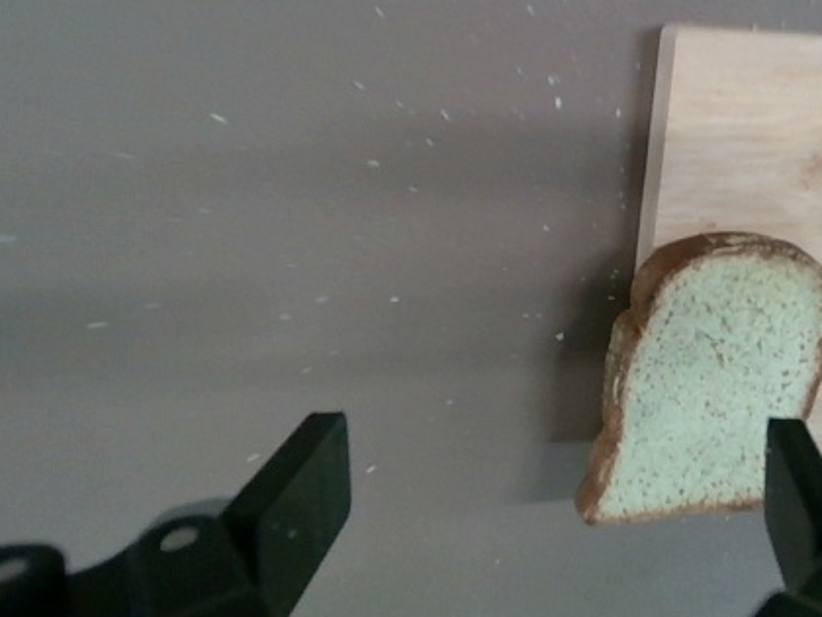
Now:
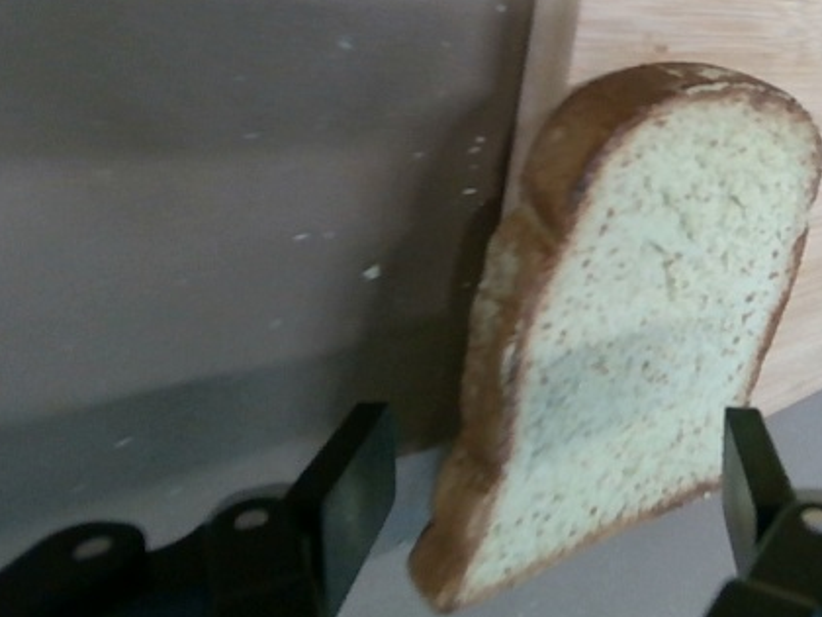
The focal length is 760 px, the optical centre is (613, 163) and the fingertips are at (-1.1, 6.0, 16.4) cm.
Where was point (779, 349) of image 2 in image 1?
out of view
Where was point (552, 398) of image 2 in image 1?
[645, 411]
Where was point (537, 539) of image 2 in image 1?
[643, 497]
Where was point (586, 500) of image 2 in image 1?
[675, 482]
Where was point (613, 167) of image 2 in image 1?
[669, 290]
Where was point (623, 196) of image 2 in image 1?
[677, 305]
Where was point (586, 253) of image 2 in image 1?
[657, 334]
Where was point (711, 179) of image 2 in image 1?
[739, 298]
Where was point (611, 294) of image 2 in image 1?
[677, 358]
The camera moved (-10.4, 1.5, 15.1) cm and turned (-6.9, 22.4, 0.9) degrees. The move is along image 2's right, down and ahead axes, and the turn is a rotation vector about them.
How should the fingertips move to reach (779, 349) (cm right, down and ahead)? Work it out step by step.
In image 1: out of view, so can't triangulate
Depth by eye ≈ 29.2 cm
Right of the camera = (x - centre x) × depth / focal length = (779 - 613) × 29.2 / 760 = 6.4 cm
Down from the camera = (y - centre y) × depth / focal length = (349 - 163) × 29.2 / 760 = 7.1 cm
From the fingertips = (right, down, depth) - fingertips = (6.4, 7.1, 29.2) - (-1.1, 6.0, 16.4) = (7.5, 1.1, 12.8) cm
Is that point where the fingertips would close? no
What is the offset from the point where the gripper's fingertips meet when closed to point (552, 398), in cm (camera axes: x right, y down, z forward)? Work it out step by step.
In image 1: (645, 411)
Lens distortion: small
With the camera's turn undone = (645, 411) rotated by (6.9, -22.4, -0.9) degrees = (344, 326)
Parallax in x = 344 - 552 = -208 px
Pixels from centre = 344 - 613 = -269 px
Depth = (focal length × move right - pixels from centre × move ahead) / parallax = (760 × (-10.4) - (-269) × 15.1) / (-208) = (-7904 - (-4061.9)) / (-208) = -3842.1 / (-208) = 18.5 cm
Right of the camera = (x - centre x) × depth / focal length = (552 - 613) × 18.5 / 760 = -1.5 cm
Down from the camera = (y - centre y) × depth / focal length = (398 - 163) × 18.5 / 760 = 5.7 cm
From the fingertips = (right, down, depth) - fingertips = (-1.5, 5.7, 18.5) - (-1.1, 6.0, 16.4) = (-0.4, -0.3, 2.1) cm
Is that point where the fingertips would close? no
